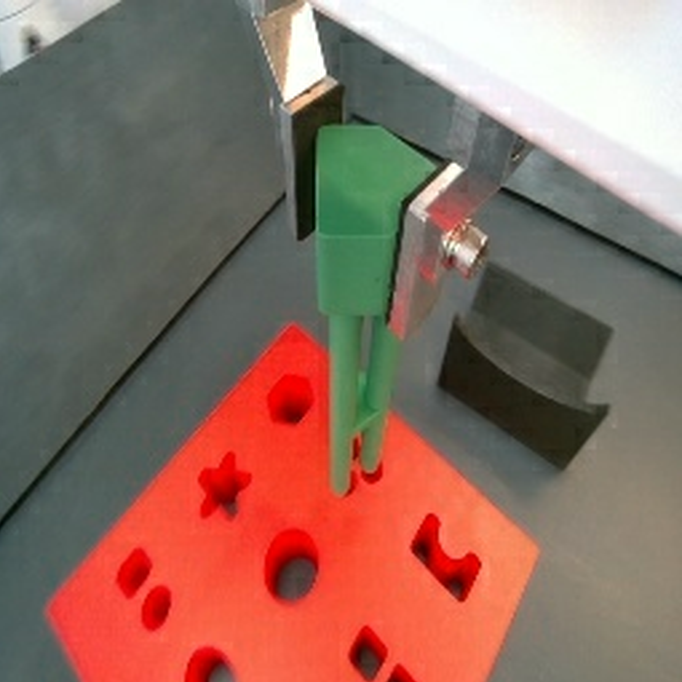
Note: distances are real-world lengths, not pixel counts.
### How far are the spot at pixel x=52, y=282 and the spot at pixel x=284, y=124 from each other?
32.1cm.

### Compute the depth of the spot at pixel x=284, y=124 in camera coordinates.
12.8cm.

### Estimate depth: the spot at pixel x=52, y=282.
35.1cm.

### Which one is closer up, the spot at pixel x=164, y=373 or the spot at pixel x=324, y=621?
The spot at pixel x=324, y=621.

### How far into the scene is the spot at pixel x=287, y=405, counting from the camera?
35.5cm.

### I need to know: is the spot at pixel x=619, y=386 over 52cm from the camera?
No.

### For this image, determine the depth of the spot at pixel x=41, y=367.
34.6cm.

